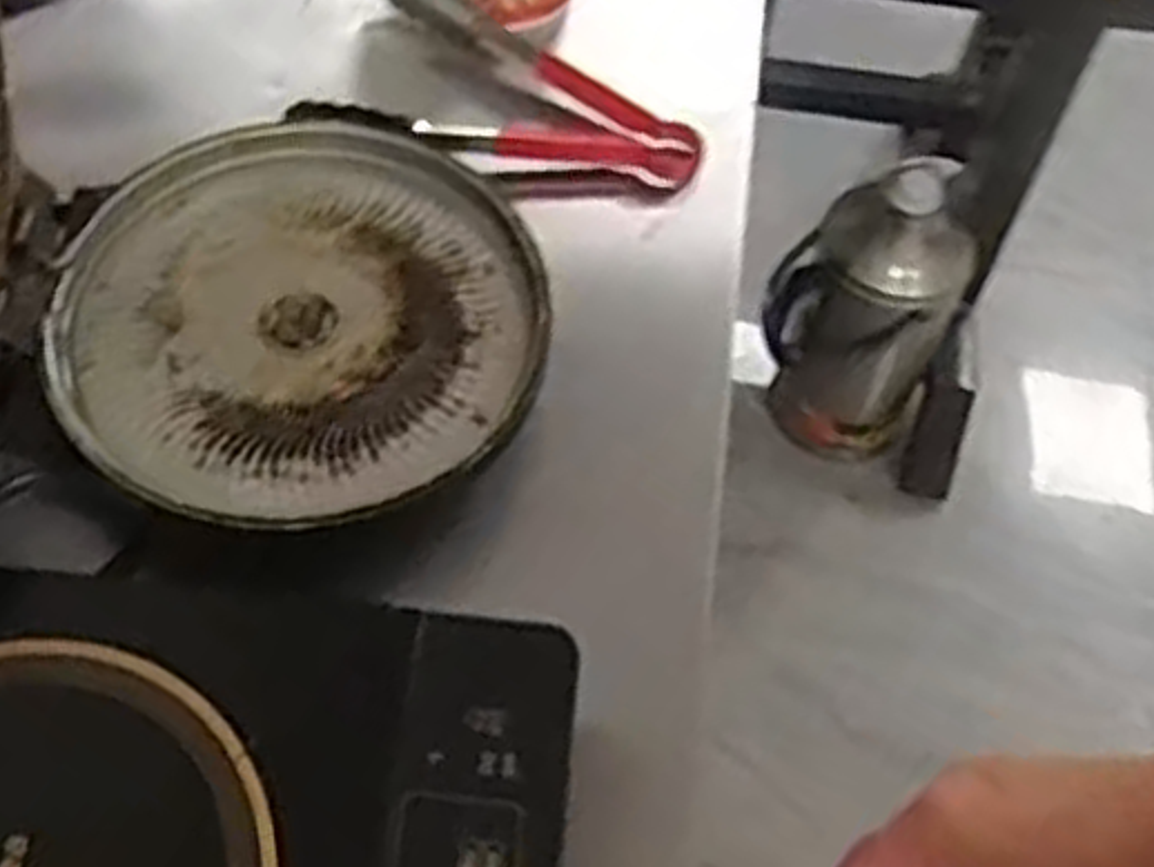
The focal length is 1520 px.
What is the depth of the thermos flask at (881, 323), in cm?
162.6
